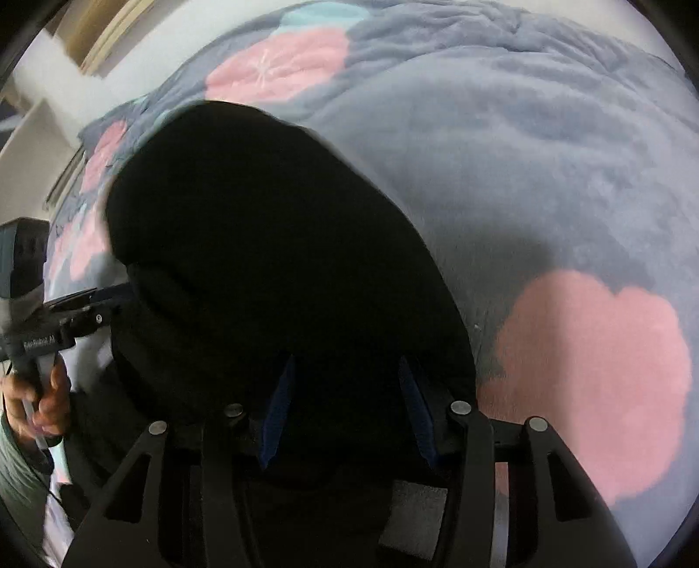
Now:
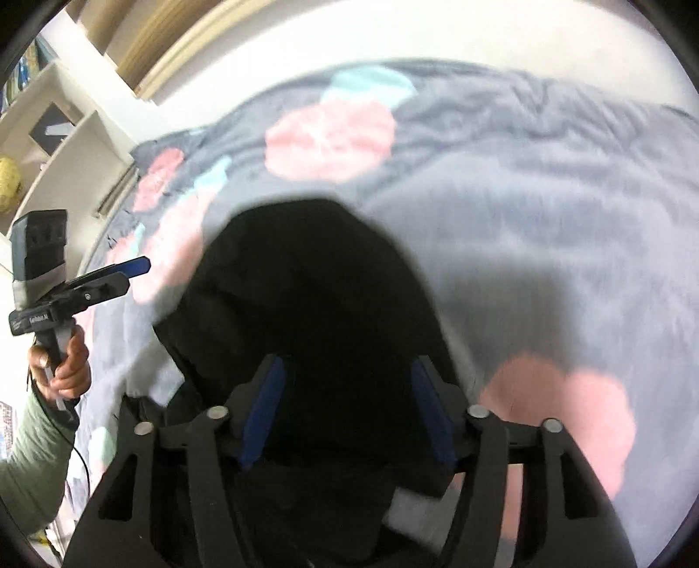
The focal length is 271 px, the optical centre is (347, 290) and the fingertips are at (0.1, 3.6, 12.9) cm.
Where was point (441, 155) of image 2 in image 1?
[406, 62]
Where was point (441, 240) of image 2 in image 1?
[416, 132]
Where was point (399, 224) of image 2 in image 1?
[358, 127]
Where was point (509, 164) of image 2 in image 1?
[489, 63]
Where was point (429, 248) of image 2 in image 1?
[400, 143]
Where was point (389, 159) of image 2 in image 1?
[342, 72]
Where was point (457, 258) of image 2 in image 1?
[443, 149]
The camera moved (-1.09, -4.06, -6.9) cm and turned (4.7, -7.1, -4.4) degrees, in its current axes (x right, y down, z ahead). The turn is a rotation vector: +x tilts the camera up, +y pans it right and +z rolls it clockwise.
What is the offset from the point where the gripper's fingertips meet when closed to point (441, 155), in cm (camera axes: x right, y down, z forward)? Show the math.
In image 1: (406, 62)
Lens distortion: too large to triangulate
Estimated depth ≈ 24.4 cm
Right of the camera ≈ 9.8 cm
Down from the camera ≈ -14.1 cm
Offset = (right, down, depth) - fingertips = (9.8, -14.1, 24.4) - (0.1, 3.6, 12.9) = (9.7, -17.7, 11.5) cm
Would closing now pinch that exact spot? no
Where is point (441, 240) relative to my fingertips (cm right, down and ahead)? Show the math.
In image 1: (416, 132)
Lens distortion: too large to triangulate
Estimated depth ≈ 21.1 cm
Right of the camera ≈ 7.8 cm
Down from the camera ≈ -4.2 cm
Offset = (right, down, depth) - fingertips = (7.8, -4.2, 21.1) - (0.1, 3.6, 12.9) = (7.7, -7.8, 8.2) cm
Would closing now pinch that exact spot? no
